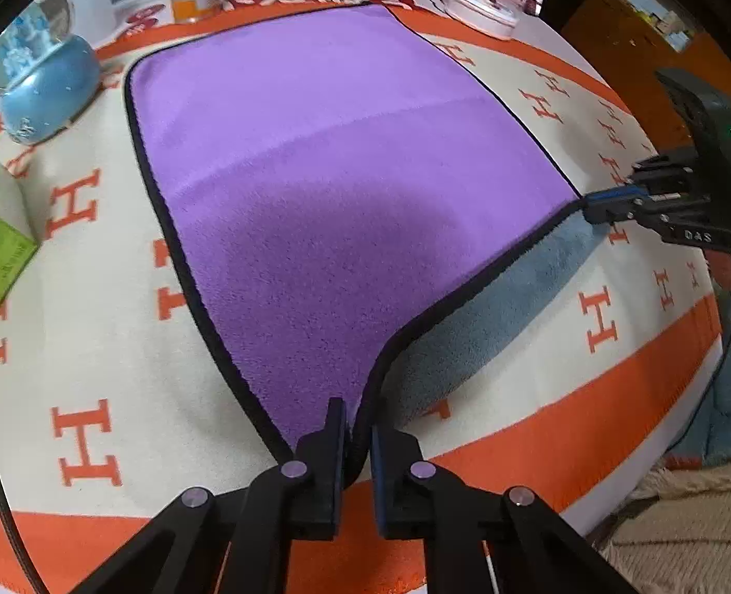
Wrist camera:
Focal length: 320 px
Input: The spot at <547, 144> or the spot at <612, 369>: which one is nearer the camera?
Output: spot at <612, 369>
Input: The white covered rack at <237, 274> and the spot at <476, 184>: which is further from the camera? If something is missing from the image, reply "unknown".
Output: unknown
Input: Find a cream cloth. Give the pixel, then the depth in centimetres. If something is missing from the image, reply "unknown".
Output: <93, 339>, 12 cm
